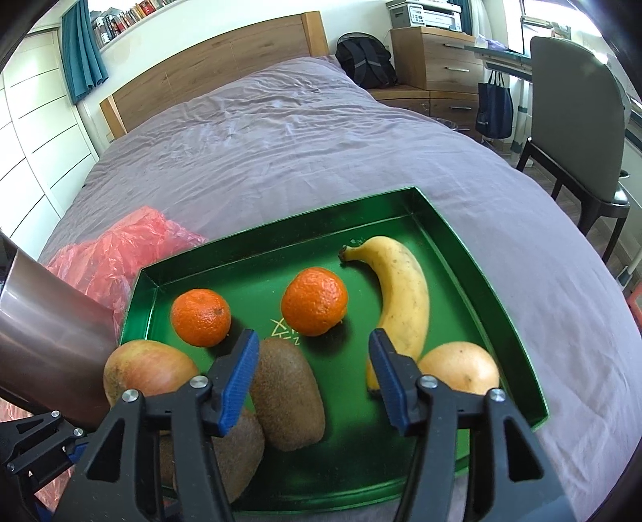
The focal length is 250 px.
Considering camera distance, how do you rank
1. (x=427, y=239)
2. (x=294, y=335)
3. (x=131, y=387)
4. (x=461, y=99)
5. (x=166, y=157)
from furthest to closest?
(x=461, y=99), (x=166, y=157), (x=427, y=239), (x=294, y=335), (x=131, y=387)

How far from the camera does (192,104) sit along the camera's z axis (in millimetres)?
941

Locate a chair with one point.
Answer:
[574,121]

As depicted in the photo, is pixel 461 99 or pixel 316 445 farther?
pixel 461 99

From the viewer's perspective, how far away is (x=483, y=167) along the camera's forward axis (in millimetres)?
269

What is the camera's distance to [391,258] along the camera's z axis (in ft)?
0.54

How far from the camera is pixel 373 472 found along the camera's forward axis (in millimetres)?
105

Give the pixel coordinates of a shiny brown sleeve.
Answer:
(48, 321)

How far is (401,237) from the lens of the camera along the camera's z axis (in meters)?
0.21

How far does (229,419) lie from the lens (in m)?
0.07

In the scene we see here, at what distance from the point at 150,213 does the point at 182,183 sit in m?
0.19

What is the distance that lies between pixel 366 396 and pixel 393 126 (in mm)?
487

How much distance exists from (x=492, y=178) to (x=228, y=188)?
0.38 metres

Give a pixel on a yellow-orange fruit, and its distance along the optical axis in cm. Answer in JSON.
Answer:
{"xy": [460, 368], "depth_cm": 10.1}

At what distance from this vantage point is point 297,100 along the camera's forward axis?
2.376 ft

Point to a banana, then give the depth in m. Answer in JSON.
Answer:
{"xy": [401, 297], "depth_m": 0.144}

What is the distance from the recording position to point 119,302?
0.661 feet

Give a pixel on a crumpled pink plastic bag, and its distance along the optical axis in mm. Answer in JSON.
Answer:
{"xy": [120, 249], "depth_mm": 221}

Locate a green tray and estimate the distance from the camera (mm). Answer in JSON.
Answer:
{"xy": [498, 305], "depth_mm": 125}

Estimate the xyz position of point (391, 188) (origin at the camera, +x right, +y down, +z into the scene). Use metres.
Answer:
(0.086, -0.091, 0.255)

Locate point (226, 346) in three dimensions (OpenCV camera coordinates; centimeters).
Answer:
(-6.9, 6.0, 18.0)

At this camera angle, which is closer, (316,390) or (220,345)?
(316,390)

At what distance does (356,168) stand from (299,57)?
1.39m
